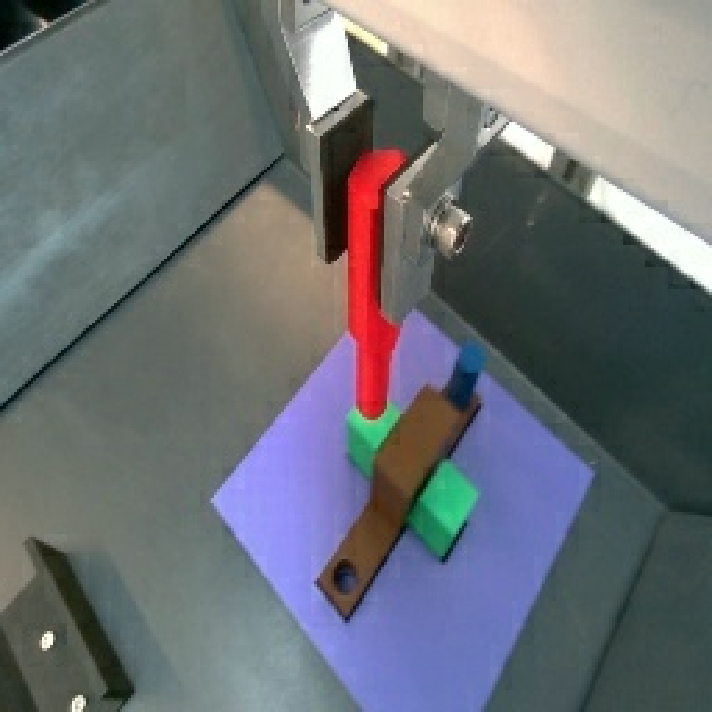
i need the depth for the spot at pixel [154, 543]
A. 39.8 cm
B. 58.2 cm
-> A
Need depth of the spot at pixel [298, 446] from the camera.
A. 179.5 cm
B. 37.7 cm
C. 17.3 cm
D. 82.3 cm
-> B
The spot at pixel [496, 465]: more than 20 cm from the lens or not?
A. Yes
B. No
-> A
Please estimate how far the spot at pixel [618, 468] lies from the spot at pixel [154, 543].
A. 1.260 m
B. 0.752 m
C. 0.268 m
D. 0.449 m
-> D
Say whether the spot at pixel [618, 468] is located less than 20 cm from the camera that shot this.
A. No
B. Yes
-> A
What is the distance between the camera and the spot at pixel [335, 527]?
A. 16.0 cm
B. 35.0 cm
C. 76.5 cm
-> B
